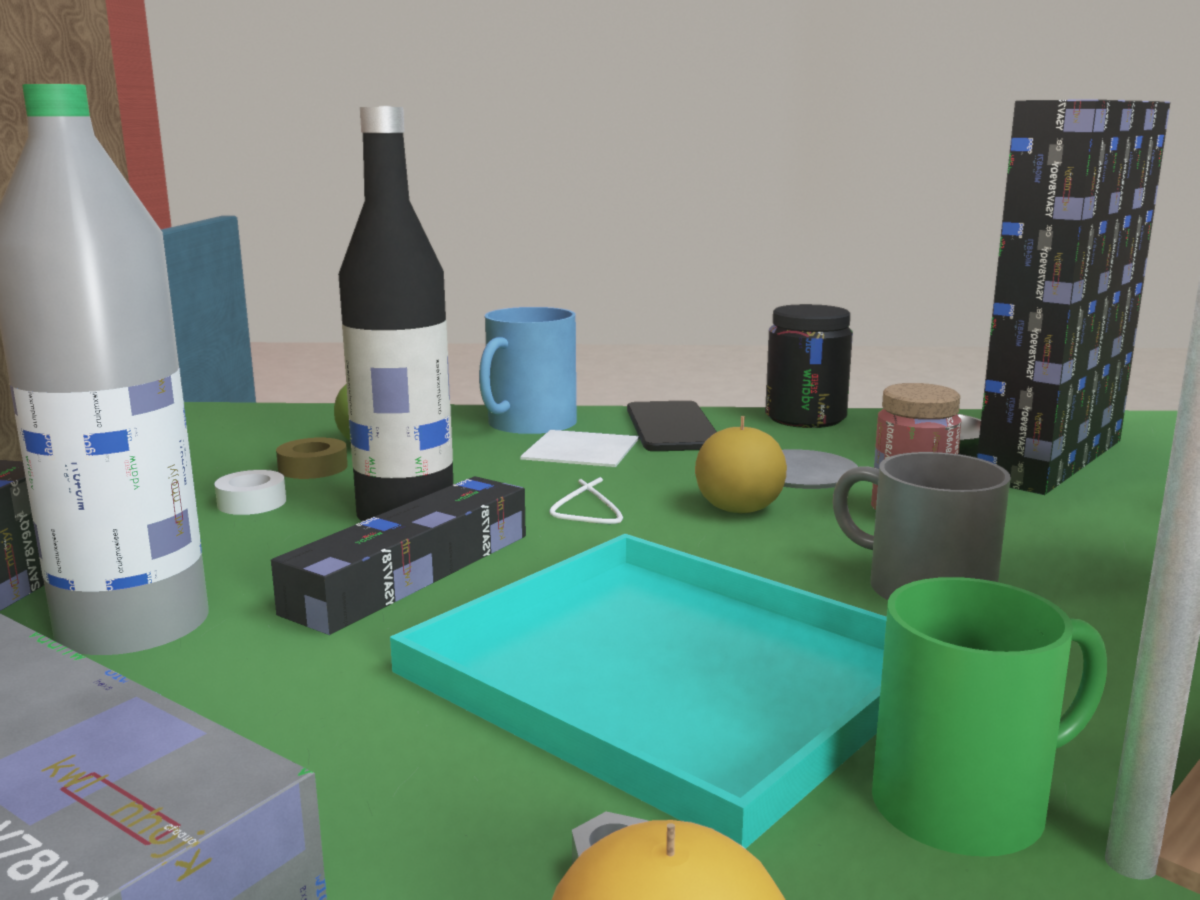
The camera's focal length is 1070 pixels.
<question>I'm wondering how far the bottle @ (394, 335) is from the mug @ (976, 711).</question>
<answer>48.2cm</answer>
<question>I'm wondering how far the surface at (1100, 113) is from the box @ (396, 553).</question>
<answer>59.8cm</answer>
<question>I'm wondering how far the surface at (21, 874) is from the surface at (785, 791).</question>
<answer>29.5cm</answer>
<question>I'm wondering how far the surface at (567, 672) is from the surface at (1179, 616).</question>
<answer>30.6cm</answer>
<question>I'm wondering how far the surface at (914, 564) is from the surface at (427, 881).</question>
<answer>36.3cm</answer>
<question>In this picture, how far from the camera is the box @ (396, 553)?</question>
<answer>67.2cm</answer>
